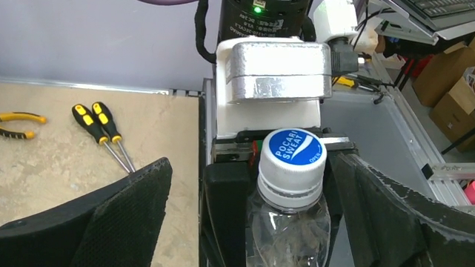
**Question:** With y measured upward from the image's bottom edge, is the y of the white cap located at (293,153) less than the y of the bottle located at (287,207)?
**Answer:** No

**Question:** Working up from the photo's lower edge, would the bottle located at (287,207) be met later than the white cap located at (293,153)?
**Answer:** No

